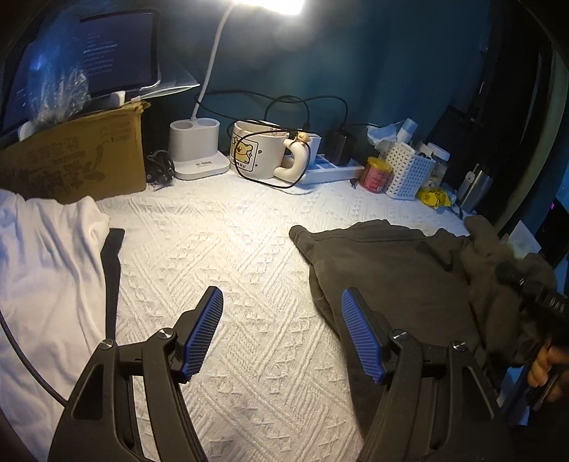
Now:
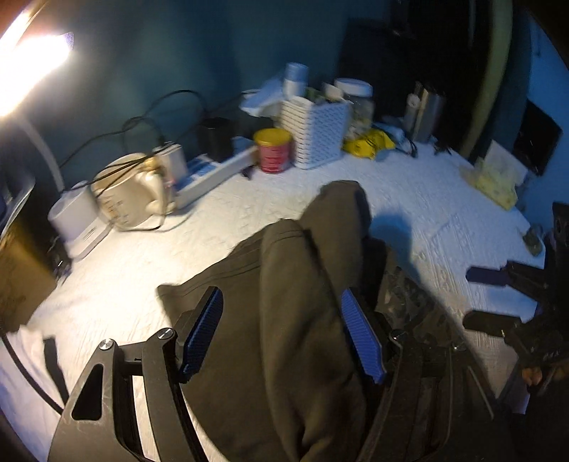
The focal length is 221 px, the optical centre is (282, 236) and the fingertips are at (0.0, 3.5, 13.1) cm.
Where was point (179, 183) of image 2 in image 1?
[309, 164]
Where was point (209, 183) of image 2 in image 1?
[328, 176]
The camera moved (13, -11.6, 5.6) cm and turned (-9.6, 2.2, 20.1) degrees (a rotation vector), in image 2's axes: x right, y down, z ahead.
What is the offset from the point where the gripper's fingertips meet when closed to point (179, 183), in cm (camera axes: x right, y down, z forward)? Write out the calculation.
Match in image 1: (309, 164)
Lens distortion: too large to triangulate
Depth by eye ≈ 30.6 cm
Right of the camera ≈ -15.9 cm
Down from the camera ≈ -8.2 cm
Offset = (right, down, depth) - fingertips = (-15.9, -8.2, 30.6) - (0.0, 3.5, 13.1) = (-15.9, -11.7, 17.5) cm
Is that point where the fingertips would close? no
